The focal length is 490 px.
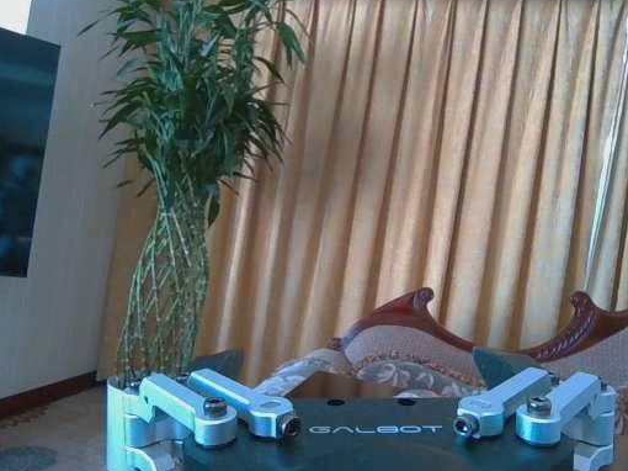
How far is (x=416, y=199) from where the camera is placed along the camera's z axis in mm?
2380

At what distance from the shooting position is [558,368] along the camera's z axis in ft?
5.442

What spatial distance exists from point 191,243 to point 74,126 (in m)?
0.987

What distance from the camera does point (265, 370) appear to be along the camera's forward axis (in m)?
2.512

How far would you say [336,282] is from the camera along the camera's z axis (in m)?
2.505

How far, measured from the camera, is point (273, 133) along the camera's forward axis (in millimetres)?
2133

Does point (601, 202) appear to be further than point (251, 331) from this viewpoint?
No

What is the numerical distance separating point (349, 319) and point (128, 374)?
105.2cm

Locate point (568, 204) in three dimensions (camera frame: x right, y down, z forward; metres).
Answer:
(1.173, -0.145, 2.171)

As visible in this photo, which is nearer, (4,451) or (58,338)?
(4,451)

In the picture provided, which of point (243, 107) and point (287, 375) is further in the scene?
point (243, 107)

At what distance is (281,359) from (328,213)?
79.2 centimetres

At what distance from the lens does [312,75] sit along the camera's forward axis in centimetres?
256.0

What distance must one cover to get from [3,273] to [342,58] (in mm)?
1829

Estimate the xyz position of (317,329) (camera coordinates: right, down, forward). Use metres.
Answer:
(0.018, 0.491, 2.510)

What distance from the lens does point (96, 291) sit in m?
2.711

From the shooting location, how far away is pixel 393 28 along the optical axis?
2464 millimetres

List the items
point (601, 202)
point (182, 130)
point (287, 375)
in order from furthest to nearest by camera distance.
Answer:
point (601, 202) → point (182, 130) → point (287, 375)

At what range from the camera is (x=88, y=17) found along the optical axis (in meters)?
2.370

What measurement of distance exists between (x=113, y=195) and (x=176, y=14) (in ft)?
3.763

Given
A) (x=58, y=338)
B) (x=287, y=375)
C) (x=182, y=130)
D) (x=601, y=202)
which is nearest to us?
(x=287, y=375)

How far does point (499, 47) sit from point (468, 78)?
0.207 metres

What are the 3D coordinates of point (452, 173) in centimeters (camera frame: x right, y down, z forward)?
(67.8, -30.3, 233.9)
